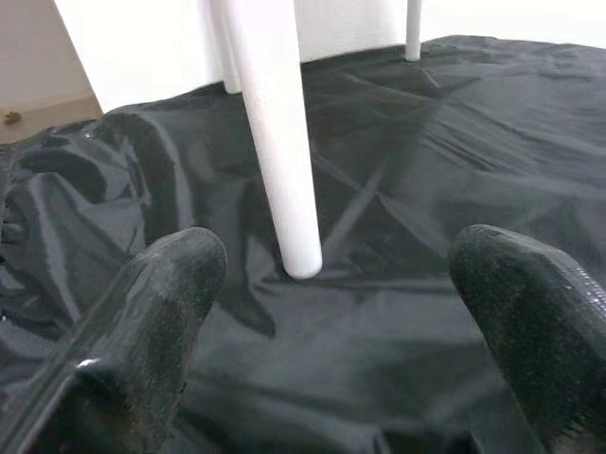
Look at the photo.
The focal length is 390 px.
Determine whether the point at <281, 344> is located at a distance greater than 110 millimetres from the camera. Yes
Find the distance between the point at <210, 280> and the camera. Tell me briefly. Roughly 92 millimetres from the viewpoint.
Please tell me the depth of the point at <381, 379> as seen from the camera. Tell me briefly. Looks like 181 millimetres.
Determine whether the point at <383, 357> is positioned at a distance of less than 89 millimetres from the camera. No
